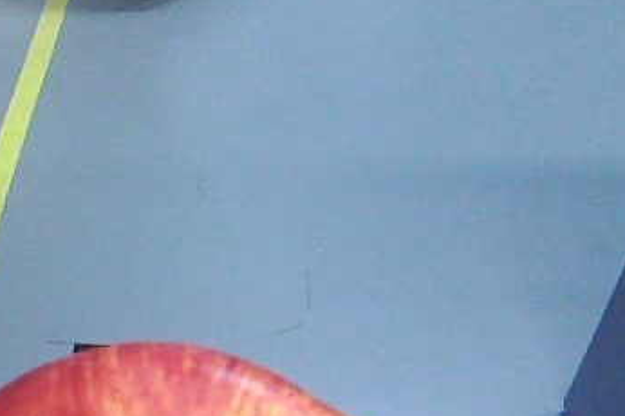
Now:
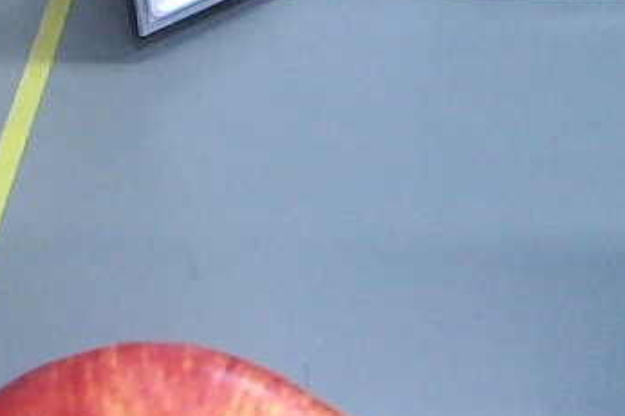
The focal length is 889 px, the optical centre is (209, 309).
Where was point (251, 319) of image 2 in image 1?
[257, 234]
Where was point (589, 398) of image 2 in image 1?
[569, 297]
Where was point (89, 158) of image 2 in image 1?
[102, 96]
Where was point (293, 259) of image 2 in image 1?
[295, 182]
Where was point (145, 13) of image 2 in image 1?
out of view
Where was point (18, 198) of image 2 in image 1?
[37, 131]
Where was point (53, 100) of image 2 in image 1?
[66, 45]
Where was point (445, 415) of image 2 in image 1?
[437, 314]
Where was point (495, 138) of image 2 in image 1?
[484, 73]
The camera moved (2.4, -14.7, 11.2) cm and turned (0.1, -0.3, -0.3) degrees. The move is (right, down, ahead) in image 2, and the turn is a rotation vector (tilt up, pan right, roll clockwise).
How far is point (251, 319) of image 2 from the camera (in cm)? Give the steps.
Match in image 1: (257, 234)
Lens distortion: small
Corrected for the turn = (257, 234) rotated by (-0.1, 0.3, 0.3) degrees = (262, 236)
Shift in y = 236 - 319 = -83 px
Pixels from centre = 236 - 309 = -73 px
Depth = (focal length * move down - pixels from centre * move ahead) / shift = (889 * (-14.7) - (-73) * 11.2) / (-83) = (-13068.3 - (-817.6)) / (-83) = -12250.7 / (-83) = 147.6 cm
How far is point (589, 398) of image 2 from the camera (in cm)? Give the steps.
Match in image 1: (569, 297)
Lens distortion: small
Corrected for the turn = (569, 297) rotated by (-0.1, 0.3, 0.3) degrees = (574, 300)
Shift in y = 300 - 398 = -98 px
Pixels from centre = 300 - 309 = -9 px
Depth = (focal length * move down - pixels from centre * move ahead) / shift = (889 * (-14.7) - (-9) * 11.2) / (-98) = (-13068.3 - (-100.8)) / (-98) = -12967.5 / (-98) = 132.3 cm
